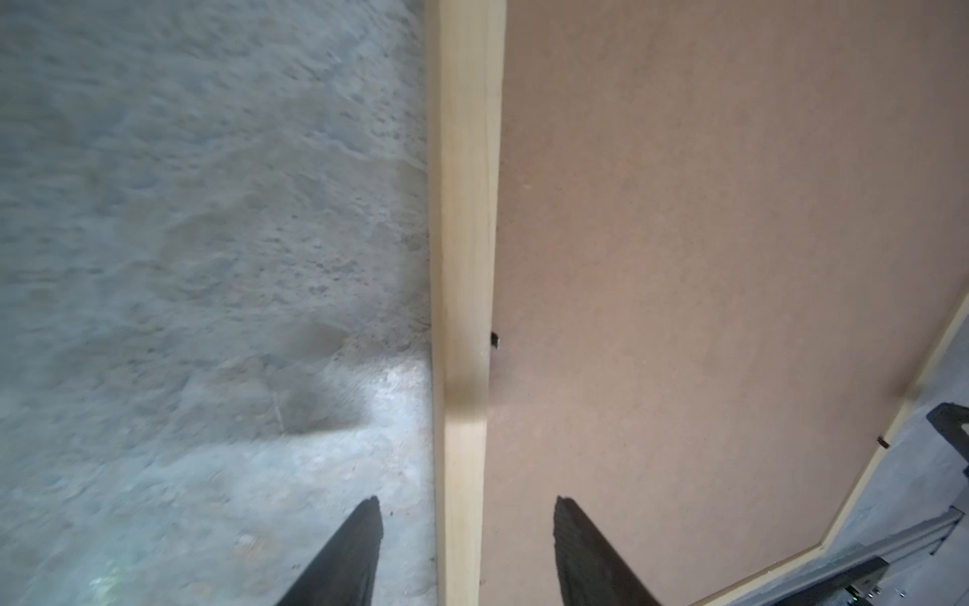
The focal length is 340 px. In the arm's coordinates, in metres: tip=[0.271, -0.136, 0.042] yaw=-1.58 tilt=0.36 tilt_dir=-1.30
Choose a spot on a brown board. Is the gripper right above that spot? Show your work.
Brown board: pixel (732, 255)
Spot straight below the gripper: (439, 448)
Offset right in the picture ≈ 0.125 m
Offset up in the picture ≈ 0.054 m
Picture right, in the arm's axes = (cos(yaw), sin(yaw)) = (cos(-1.58), sin(-1.58)) = (-0.009, -1.000)
Picture up, in the arm's axes = (-sin(yaw), cos(yaw)) = (1.000, -0.009)
Move = offset right × picture right + offset up × picture up = 0.125 × (-0.009, -1.000) + 0.054 × (1.000, -0.009) = (0.053, -0.125) m
Goal = tip + move = (0.271, -0.136) + (0.053, -0.125) = (0.324, -0.261) m
Distance to move = √(0.053² + (-0.125)²) = 0.136 m
Lined up (within 0.02 m)? 0.136 ≥ 0.02, so no
